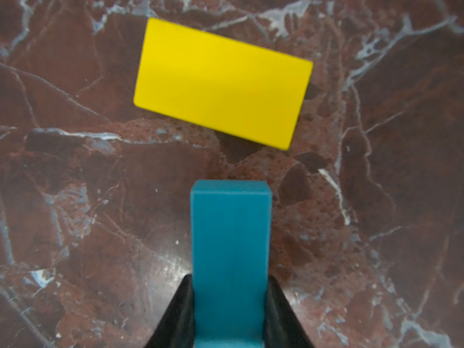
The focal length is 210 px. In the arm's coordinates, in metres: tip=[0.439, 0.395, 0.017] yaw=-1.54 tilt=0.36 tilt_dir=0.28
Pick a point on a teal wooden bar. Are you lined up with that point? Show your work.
Teal wooden bar: pixel (229, 235)
Spot straight below the gripper: (230, 281)
Offset right in the picture: about 0.001 m
Offset up in the picture: about 0.029 m
Picture right, in the arm's axes = (cos(yaw), sin(yaw)) = (cos(-1.54), sin(-1.54)) = (0.031, -1.000)
Picture up, in the arm's axes = (-sin(yaw), cos(yaw)) = (1.000, 0.031)
Move = offset right * picture right + offset up * picture up = 0.001 * (0.031, -1.000) + 0.029 * (1.000, 0.031) = (0.029, 0.000) m
Goal = tip + move = (0.439, 0.395) + (0.029, 0.000) = (0.468, 0.395) m
Length of the move = sqrt(0.029^2 + 0.000^2) = 0.029 m
Lined up (within 0.02 m)? 0.029 >= 0.02, so no
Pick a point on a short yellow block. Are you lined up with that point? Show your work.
Short yellow block: pixel (222, 82)
Spot straight below the gripper: (230, 281)
Offset right in the picture: about -0.002 m
Offset up in the picture: about 0.080 m
Picture right, in the arm's axes = (cos(yaw), sin(yaw)) = (cos(-1.54), sin(-1.54)) = (0.031, -1.000)
Picture up, in the arm's axes = (-sin(yaw), cos(yaw)) = (1.000, 0.031)
Move = offset right * picture right + offset up * picture up = -0.002 * (0.031, -1.000) + 0.080 * (1.000, 0.031) = (0.080, 0.004) m
Goal = tip + move = (0.439, 0.395) + (0.080, 0.004) = (0.519, 0.399) m
Length of the move = sqrt(0.080^2 + 0.004^2) = 0.080 m
Lined up (within 0.02 m)? 0.080 >= 0.02, so no
